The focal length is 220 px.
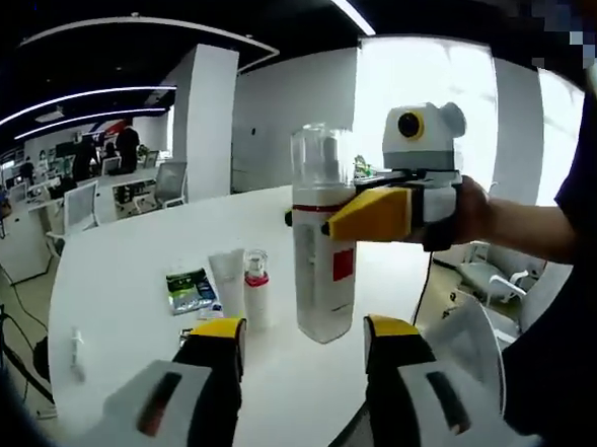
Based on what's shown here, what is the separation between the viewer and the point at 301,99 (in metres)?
2.714

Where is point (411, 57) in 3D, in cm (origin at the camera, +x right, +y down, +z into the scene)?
(131.0, -193.4, 165.9)

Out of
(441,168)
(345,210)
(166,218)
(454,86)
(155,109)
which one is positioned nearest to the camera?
(345,210)

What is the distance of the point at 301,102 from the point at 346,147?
3.125m

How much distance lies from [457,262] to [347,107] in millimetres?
2306

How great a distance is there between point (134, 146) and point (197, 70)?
2045 millimetres

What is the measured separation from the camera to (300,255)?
0.109m

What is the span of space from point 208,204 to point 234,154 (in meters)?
3.002

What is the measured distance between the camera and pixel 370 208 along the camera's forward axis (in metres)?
0.095

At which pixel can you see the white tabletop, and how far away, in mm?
(124, 272), 471 mm

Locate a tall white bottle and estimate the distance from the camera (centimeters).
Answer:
[318,235], 9.9 centimeters

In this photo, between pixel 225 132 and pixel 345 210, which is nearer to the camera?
pixel 345 210

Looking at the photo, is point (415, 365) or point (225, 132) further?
point (225, 132)

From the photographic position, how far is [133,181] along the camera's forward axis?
177.5 cm

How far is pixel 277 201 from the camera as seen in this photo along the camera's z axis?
1.242 m

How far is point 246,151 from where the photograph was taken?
358.4cm

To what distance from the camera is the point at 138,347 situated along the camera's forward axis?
276 millimetres

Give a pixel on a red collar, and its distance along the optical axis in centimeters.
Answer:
(256, 280), 34.6 centimeters

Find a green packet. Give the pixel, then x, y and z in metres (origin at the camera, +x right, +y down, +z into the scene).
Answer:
(189, 288), at (-0.273, 0.162, 0.467)

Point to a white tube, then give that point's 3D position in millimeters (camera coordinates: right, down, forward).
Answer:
(227,279), at (-111, 87, 313)

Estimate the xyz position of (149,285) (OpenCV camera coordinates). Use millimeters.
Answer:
(-395, 165, 450)

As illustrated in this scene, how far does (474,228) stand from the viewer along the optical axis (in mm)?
175
